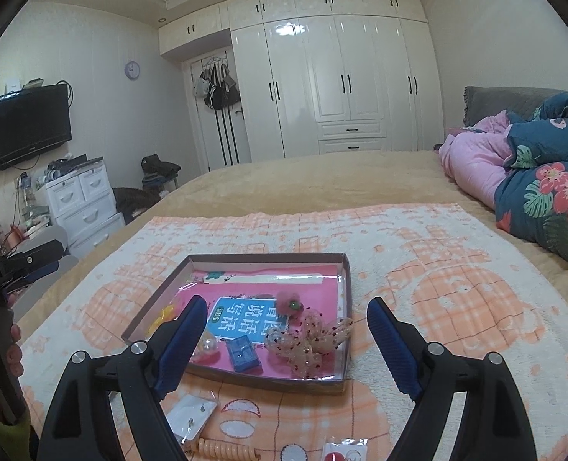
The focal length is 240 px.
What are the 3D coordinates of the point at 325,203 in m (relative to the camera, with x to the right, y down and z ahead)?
(0.127, -0.084, 0.706)

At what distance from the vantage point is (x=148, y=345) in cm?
6.8

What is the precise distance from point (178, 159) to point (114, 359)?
320.8cm

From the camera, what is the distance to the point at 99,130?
147.3cm

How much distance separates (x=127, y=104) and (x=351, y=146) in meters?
2.513

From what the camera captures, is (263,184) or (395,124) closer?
(263,184)

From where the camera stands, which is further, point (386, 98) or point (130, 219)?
point (386, 98)

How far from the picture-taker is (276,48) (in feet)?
6.773

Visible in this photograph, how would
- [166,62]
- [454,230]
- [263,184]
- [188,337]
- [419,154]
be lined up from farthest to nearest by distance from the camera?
[166,62] > [419,154] > [263,184] > [454,230] > [188,337]

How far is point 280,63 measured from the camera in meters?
2.149

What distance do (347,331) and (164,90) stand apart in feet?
10.813

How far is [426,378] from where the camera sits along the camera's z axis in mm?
56

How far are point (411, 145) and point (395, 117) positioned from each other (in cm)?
38.2

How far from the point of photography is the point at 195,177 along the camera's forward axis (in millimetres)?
3242

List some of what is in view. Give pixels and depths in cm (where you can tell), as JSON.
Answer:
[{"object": "coiled orange hair tie", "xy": [228, 450]}, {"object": "beaded bow", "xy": [308, 340], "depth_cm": 23.8}, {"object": "shallow cardboard tray", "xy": [266, 381], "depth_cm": 19.8}, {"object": "white earring card", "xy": [191, 413], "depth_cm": 16.8}, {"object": "pink pom-pom", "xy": [289, 304], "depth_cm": 29.7}, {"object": "blue box", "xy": [243, 352], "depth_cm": 24.1}]

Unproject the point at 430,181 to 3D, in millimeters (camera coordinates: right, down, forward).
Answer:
(604, -209, 823)

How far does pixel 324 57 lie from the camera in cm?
205.4

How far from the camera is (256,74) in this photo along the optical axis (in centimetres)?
223.7
